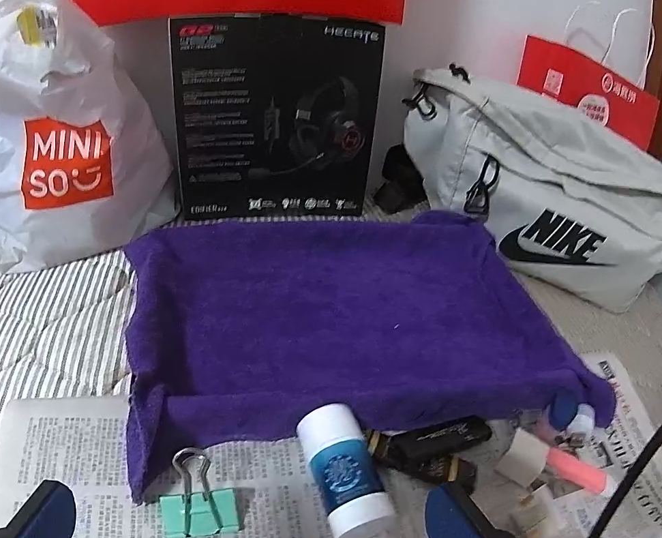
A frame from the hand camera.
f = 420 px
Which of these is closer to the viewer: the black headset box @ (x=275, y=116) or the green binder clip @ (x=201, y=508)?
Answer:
The green binder clip
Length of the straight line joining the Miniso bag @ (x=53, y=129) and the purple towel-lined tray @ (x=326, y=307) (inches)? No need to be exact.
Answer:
11 in
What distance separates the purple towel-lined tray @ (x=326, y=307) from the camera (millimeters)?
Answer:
353 mm
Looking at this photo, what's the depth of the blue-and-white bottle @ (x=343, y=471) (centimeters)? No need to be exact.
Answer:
20 cm
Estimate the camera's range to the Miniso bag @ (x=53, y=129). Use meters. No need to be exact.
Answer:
0.29 m
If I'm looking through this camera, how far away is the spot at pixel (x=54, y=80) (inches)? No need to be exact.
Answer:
9 in
